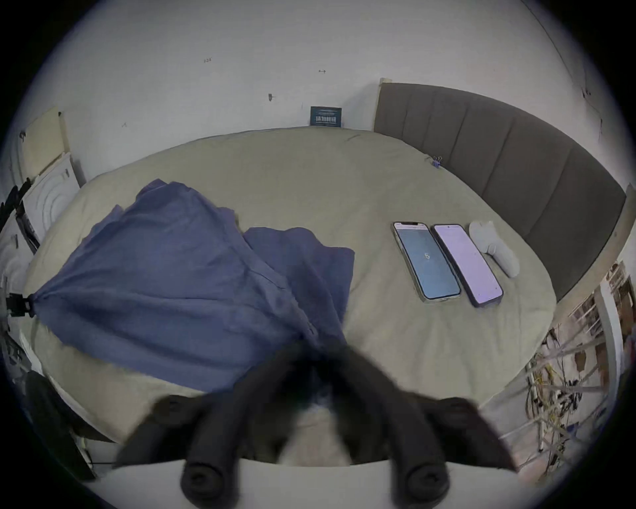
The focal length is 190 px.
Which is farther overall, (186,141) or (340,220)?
(186,141)

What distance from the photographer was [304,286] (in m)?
0.183

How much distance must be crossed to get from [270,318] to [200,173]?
47.0 cm

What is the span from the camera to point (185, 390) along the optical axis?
115 millimetres

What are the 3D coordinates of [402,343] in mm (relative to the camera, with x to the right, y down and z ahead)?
(90, 94, 174)

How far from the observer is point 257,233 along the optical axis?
0.232 m

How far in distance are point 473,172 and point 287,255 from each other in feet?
1.766

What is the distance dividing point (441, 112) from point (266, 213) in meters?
0.649

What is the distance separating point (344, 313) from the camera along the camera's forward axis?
19.0cm

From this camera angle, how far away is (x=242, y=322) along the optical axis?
15.7 centimetres

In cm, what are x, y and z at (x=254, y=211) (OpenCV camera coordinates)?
(-10.8, -7.4, 30.1)

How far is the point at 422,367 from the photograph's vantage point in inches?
6.11

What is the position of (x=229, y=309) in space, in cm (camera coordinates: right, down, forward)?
(-8.4, 5.1, 16.2)

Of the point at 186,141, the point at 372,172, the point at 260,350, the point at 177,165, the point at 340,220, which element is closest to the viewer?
the point at 260,350

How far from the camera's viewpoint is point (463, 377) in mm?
140

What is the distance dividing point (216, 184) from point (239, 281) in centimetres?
30.2

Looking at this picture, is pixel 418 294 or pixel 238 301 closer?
pixel 238 301

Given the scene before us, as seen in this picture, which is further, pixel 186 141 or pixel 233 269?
pixel 186 141

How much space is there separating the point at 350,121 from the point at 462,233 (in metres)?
0.998

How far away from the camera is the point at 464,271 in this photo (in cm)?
23.3

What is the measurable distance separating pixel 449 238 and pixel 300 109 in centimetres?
101.8

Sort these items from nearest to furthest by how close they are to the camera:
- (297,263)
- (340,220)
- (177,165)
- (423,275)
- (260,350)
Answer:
1. (260,350)
2. (297,263)
3. (423,275)
4. (340,220)
5. (177,165)

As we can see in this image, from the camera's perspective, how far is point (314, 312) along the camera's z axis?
164 millimetres
